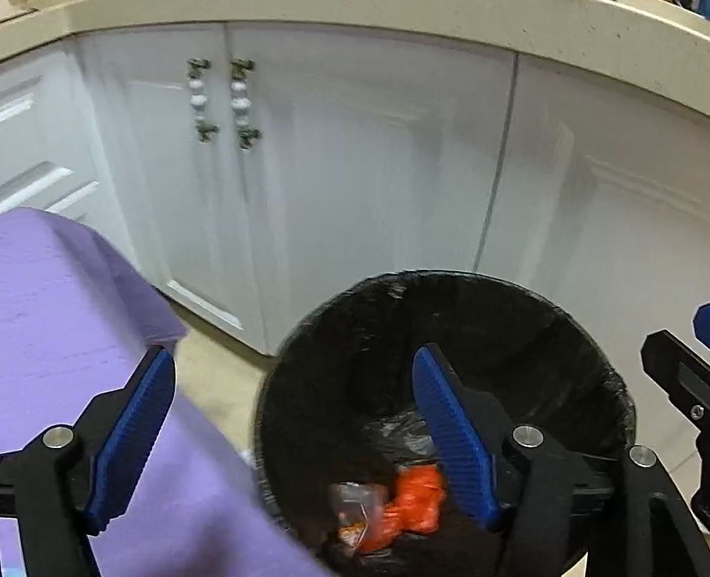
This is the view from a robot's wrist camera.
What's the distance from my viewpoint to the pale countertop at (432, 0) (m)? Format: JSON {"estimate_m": 0.291}
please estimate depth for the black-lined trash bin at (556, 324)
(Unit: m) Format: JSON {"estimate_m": 0.335}
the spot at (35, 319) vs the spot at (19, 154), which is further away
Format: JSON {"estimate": "spot at (19, 154)"}
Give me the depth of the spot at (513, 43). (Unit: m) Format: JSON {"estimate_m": 0.284}
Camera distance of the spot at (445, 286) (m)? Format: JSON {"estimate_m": 0.368}
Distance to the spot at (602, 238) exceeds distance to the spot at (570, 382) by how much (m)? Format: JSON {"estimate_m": 0.050}
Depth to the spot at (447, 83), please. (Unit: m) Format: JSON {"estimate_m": 0.364}
